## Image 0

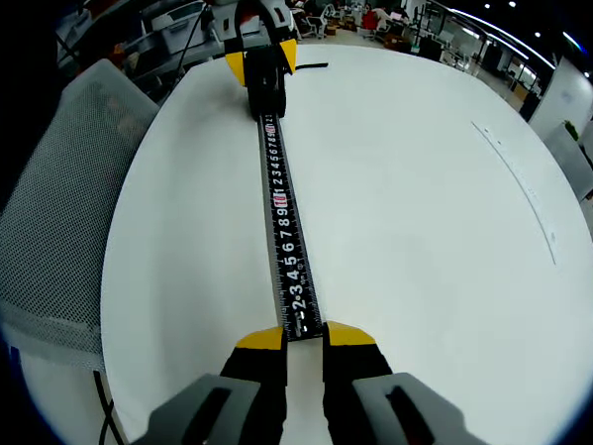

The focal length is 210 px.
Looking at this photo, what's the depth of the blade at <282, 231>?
around 14.9cm
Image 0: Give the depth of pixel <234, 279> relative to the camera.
around 14.2cm
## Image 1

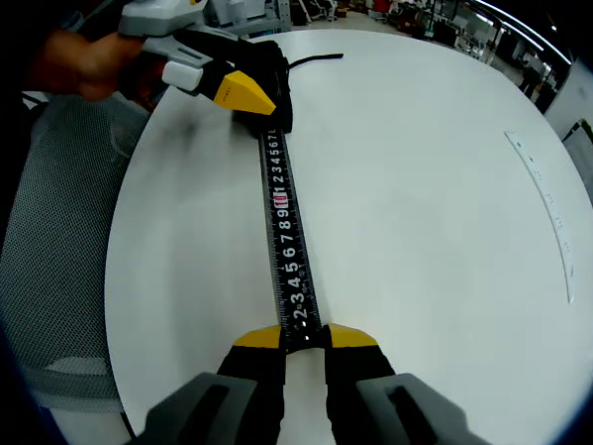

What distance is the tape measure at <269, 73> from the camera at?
around 14.0cm
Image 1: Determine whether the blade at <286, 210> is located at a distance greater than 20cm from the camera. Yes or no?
no
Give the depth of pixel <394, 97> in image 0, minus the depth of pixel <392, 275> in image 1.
14.2cm
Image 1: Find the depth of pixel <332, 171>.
around 16.8cm
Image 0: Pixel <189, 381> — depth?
around 10.4cm
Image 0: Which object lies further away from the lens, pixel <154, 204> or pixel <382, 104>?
pixel <382, 104>
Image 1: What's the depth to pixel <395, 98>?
around 21.2cm
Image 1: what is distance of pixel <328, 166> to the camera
around 17.2cm
